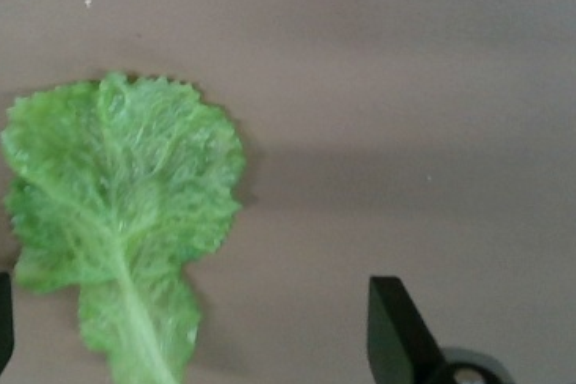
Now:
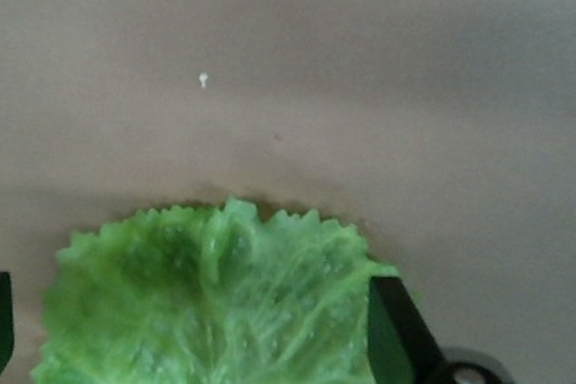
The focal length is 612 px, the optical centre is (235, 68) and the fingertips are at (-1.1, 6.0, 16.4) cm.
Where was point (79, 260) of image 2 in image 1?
[21, 115]
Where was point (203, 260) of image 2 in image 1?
[98, 112]
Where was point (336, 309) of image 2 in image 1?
[184, 137]
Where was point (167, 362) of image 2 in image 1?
[82, 176]
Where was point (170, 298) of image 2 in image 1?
[80, 136]
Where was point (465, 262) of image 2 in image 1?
[263, 102]
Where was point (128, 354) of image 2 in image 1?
[56, 170]
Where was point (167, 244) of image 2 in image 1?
[75, 105]
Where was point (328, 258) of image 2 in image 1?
[176, 105]
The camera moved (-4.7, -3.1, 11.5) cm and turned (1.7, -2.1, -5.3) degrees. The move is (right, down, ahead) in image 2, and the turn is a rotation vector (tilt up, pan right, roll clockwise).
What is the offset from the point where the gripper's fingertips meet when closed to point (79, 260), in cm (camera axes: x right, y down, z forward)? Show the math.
In image 1: (21, 115)
Lens distortion: small
Without the rotation = (21, 115) rotated by (-1.7, 2.1, 5.3) degrees = (41, 114)
Disparity in y = 114 - 260 = -146 px
Pixels from centre = 114 - 68 = 46 px
Depth = (focal length * move down - pixels from centre * move ahead) / disparity = (612 * (-3.1) - 46 * 11.5) / (-146) = (-1897.2 - 529) / (-146) = -2426.2 / (-146) = 16.6 cm
Right of the camera = (x - centre x) * depth / focal length = (79 - 235) * 16.6 / 612 = -4.2 cm
Down from the camera = (y - centre y) * depth / focal length = (260 - 68) * 16.6 / 612 = 5.2 cm
From the fingertips = (right, down, depth) - fingertips = (-4.2, 5.2, 16.6) - (-1.1, 6.0, 16.4) = (-3.1, -0.8, 0.2) cm
Would the fingertips close on that exact spot? maybe
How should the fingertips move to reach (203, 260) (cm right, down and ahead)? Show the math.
In image 1: (98, 112)
Lens distortion: small
Without the rotation = (98, 112) rotated by (-1.7, 2.1, 5.3) degrees = (117, 118)
Disparity in y = 118 - 260 = -142 px
Pixels from centre = 118 - 68 = 50 px
Depth = (focal length * move down - pixels from centre * move ahead) / disparity = (612 * (-3.1) - 50 * 11.5) / (-142) = (-1897.2 - 575) / (-142) = -2472.2 / (-142) = 17.4 cm
Right of the camera = (x - centre x) * depth / focal length = (203 - 235) * 17.4 / 612 = -0.9 cm
Down from the camera = (y - centre y) * depth / focal length = (260 - 68) * 17.4 / 612 = 5.5 cm
From the fingertips = (right, down, depth) - fingertips = (-0.9, 5.5, 17.4) - (-1.1, 6.0, 16.4) = (0.2, -0.5, 1.0) cm
Would the fingertips close on that exact spot? maybe
